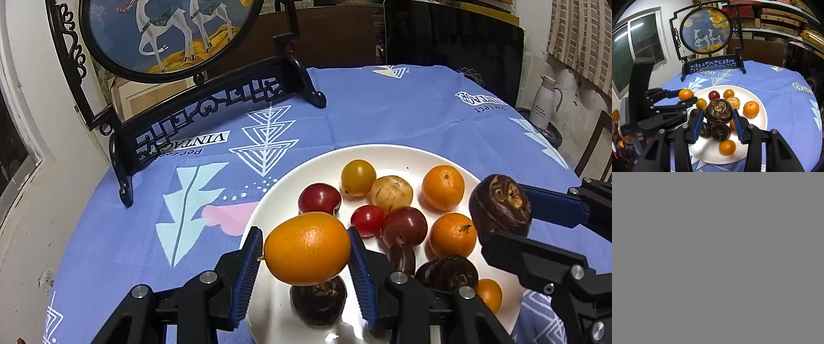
Question: Which is the more distant of the point at column 689, row 96 and the point at column 721, row 81?
Answer: point at column 721, row 81

Question: Which is the more distant of the point at column 651, row 92 and the point at column 684, row 50?
Answer: point at column 684, row 50

Question: Which is the more distant of the point at column 724, row 48 and the point at column 652, row 110?
Answer: point at column 724, row 48

Question: How distant is the point at column 684, row 50 from the point at column 689, row 96? (Unit: meters)
Answer: 1.425

